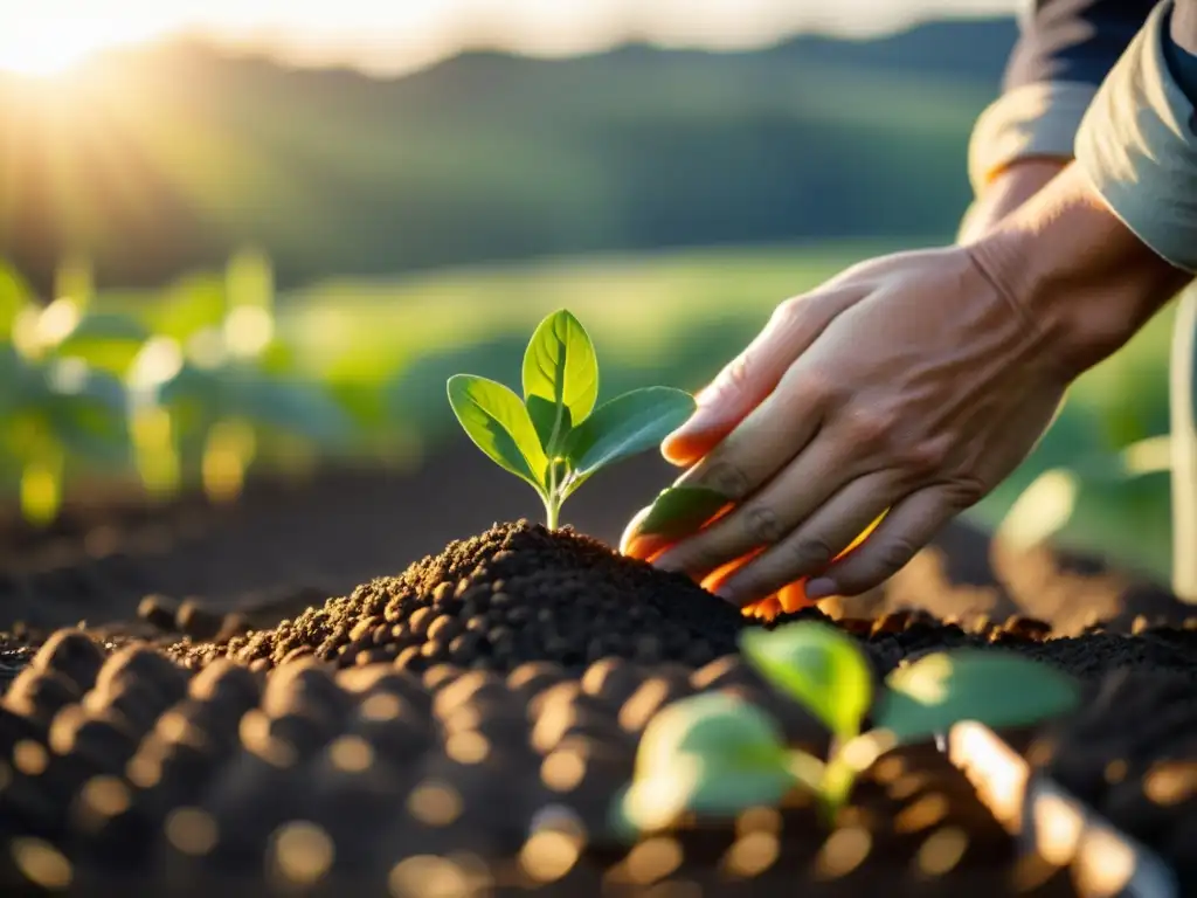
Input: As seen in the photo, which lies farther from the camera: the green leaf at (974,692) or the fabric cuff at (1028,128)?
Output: The fabric cuff
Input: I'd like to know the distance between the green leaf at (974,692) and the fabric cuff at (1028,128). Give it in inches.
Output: ~17.2 in
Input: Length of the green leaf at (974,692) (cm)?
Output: ~5.5 cm
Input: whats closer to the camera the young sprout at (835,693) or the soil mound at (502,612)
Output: The young sprout
